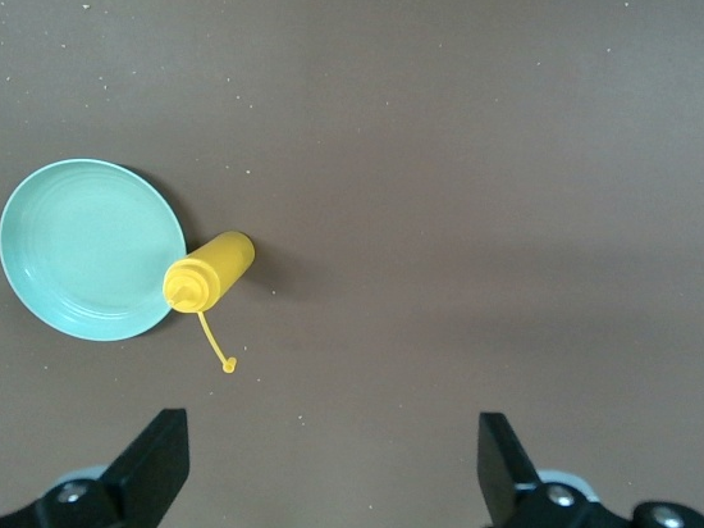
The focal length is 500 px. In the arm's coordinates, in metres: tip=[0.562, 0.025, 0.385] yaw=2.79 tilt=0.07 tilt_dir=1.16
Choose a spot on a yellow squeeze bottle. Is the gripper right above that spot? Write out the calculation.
Yellow squeeze bottle: pixel (204, 276)
Going straight down, the gripper lands at: (358, 233)
Error right in the image ≈ -0.124 m
Error up in the image ≈ -0.010 m
Image right, in the arm's axes = (cos(yaw), sin(yaw)) = (cos(2.79), sin(2.79)) = (-0.939, 0.344)
Image up, in the arm's axes = (-sin(yaw), cos(yaw)) = (-0.344, -0.939)
Move = error right × image right + error up × image up = -0.124 × (-0.939, 0.344) + (-0.010) × (-0.344, -0.939) = (0.120, -0.033) m
Goal = tip + move = (0.562, 0.025) + (0.120, -0.033) = (0.682, -0.008) m
Length of the move = √(0.120² + (-0.033)²) = 0.124 m
Lined up (within 0.02 m)? 0.124 ≥ 0.02, so no
